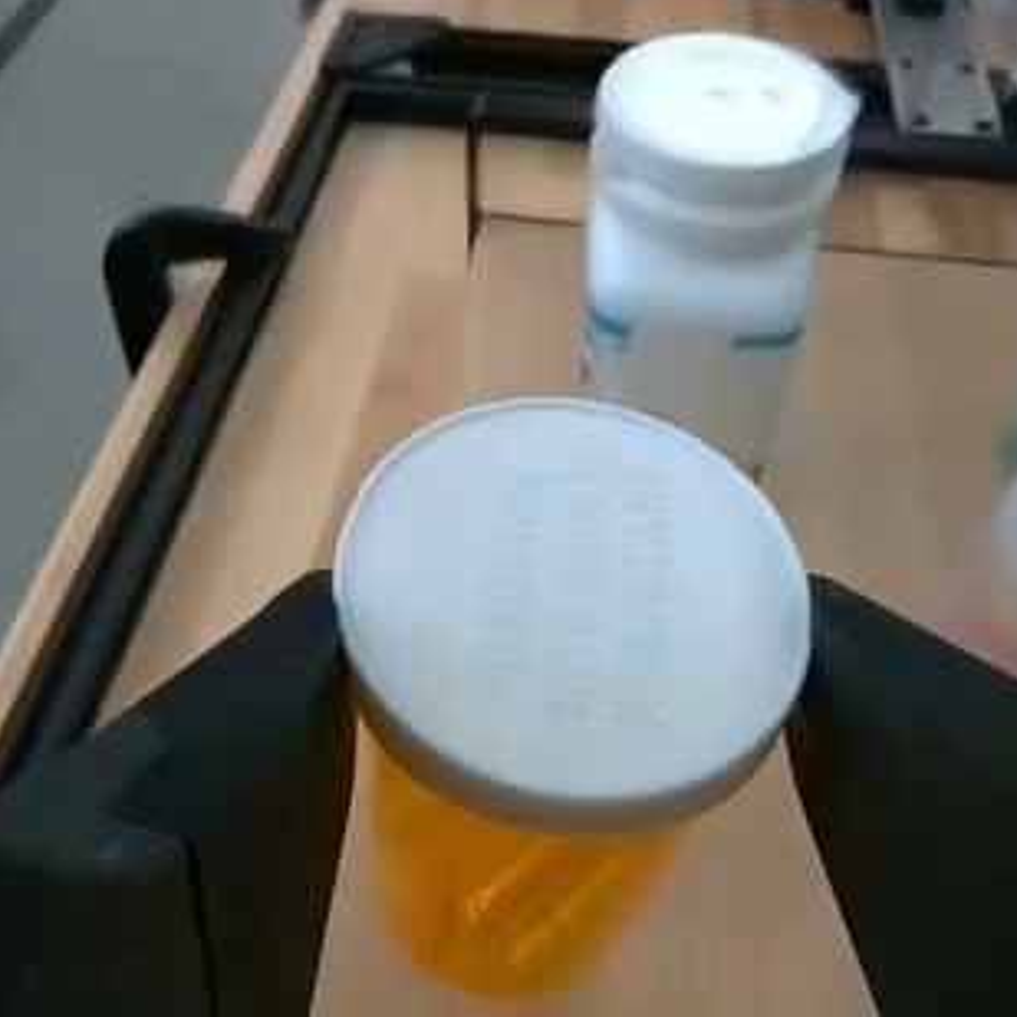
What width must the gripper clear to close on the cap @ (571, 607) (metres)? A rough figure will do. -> Close to 0.04 metres.
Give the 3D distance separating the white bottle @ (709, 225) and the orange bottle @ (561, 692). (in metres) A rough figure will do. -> Estimated: 0.09 metres.
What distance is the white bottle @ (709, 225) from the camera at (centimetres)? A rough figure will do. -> Its depth is about 16 centimetres.
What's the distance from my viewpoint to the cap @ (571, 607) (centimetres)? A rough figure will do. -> Maybe 10 centimetres.
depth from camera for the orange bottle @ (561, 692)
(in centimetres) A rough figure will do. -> Maybe 9 centimetres.
